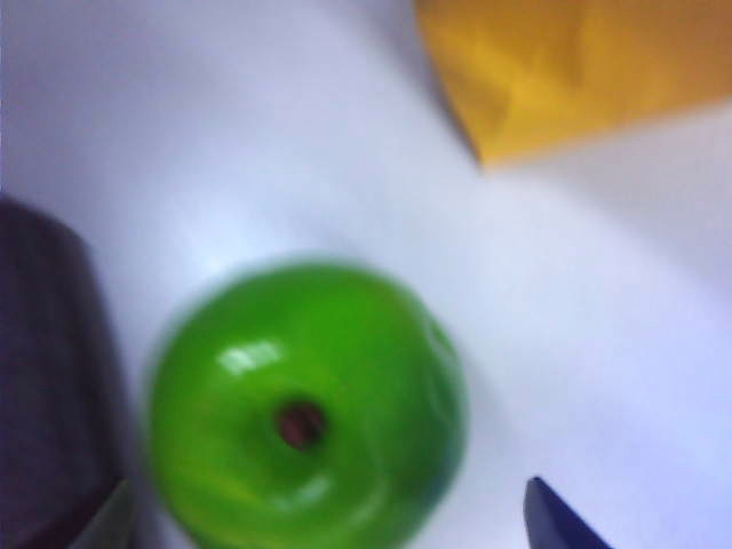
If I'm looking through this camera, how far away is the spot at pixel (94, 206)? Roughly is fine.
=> That's 17 cm.
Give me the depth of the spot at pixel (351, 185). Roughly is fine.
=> It's roughly 17 cm from the lens.
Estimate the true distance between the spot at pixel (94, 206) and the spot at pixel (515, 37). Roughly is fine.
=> My estimate is 14 cm.
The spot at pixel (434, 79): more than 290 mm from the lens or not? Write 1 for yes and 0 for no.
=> 0
